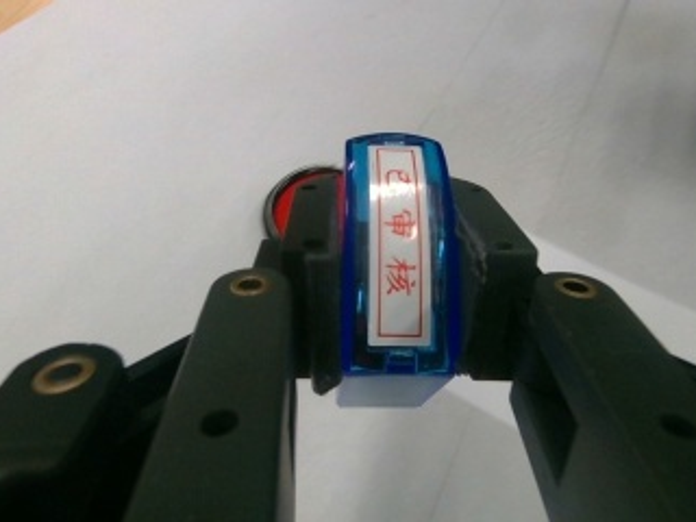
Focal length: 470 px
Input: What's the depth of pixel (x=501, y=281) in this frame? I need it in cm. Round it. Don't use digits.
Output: eight centimetres
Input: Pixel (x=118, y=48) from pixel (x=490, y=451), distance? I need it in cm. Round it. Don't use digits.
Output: thirty-five centimetres
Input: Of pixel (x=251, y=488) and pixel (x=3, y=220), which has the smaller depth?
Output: pixel (x=251, y=488)
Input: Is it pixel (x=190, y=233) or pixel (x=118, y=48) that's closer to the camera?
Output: pixel (x=190, y=233)
